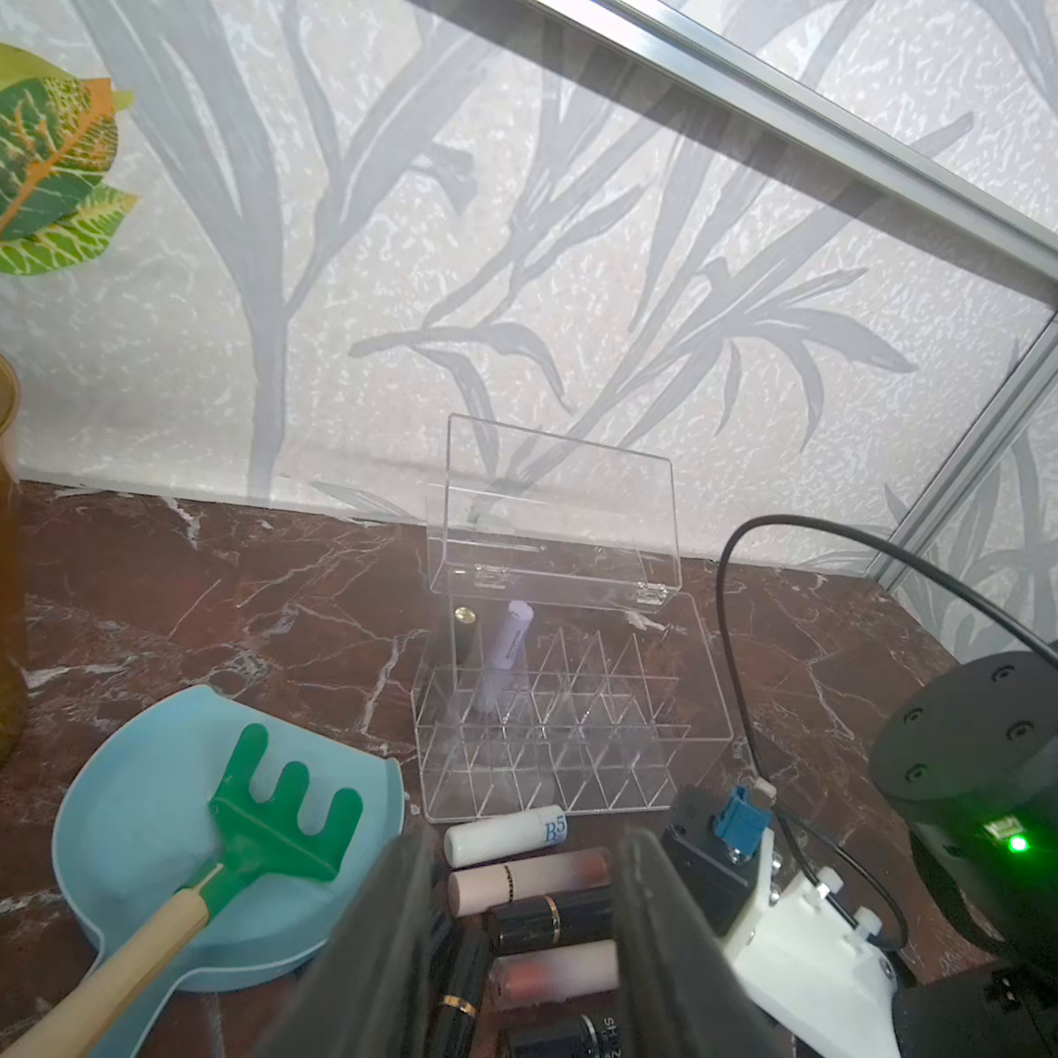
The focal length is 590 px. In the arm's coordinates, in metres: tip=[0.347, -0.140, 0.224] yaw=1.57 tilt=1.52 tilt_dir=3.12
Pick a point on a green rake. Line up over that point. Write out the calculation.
Green rake: at (282, 814)
Where the gripper would land: below the image
Offset right in the image ~ -0.055 m
Offset up in the image ~ 0.125 m
Image right, in the arm's axes = (cos(yaw), sin(yaw)) = (cos(1.57), sin(1.57)) = (0.001, 1.000)
Image up, in the arm's axes = (-sin(yaw), cos(yaw)) = (-1.000, 0.001)
Move = offset right * image right + offset up * image up = -0.055 * (0.001, 1.000) + 0.125 * (-1.000, 0.001) = (-0.125, -0.055) m
Goal = tip + move = (0.347, -0.140) + (-0.125, -0.055) = (0.222, -0.195) m
Length of the move = sqrt((-0.125)**2 + (-0.055)**2) = 0.137 m
Lined up before moving (within 0.02 m)? 0.137 >= 0.02, so no
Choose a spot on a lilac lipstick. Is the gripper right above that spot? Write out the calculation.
Lilac lipstick: at (504, 651)
Where the gripper would land: below the image
Offset right in the image ~ 0.043 m
Offset up in the image ~ 0.227 m
Image right, in the arm's axes = (cos(yaw), sin(yaw)) = (cos(1.57), sin(1.57)) = (0.001, 1.000)
Image up, in the arm's axes = (-sin(yaw), cos(yaw)) = (-1.000, 0.001)
Move = offset right * image right + offset up * image up = 0.043 * (0.001, 1.000) + 0.227 * (-1.000, 0.001) = (-0.227, 0.043) m
Goal = tip + move = (0.347, -0.140) + (-0.227, 0.043) = (0.120, -0.097) m
Length of the move = sqrt((-0.227)**2 + 0.043**2) = 0.231 m
Lined up (within 0.02 m)? 0.231 >= 0.02, so no
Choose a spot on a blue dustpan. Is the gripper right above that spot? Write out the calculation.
Blue dustpan: at (135, 825)
Where the gripper would land: below the image
Offset right in the image ~ -0.118 m
Offset up in the image ~ 0.116 m
Image right, in the arm's axes = (cos(yaw), sin(yaw)) = (cos(1.57), sin(1.57)) = (0.001, 1.000)
Image up, in the arm's axes = (-sin(yaw), cos(yaw)) = (-1.000, 0.001)
Move = offset right * image right + offset up * image up = -0.118 * (0.001, 1.000) + 0.116 * (-1.000, 0.001) = (-0.116, -0.118) m
Goal = tip + move = (0.347, -0.140) + (-0.116, -0.118) = (0.231, -0.258) m
Length of the move = sqrt((-0.116)**2 + (-0.118)**2) = 0.165 m
Lined up (within 0.02 m)? 0.165 >= 0.02, so no
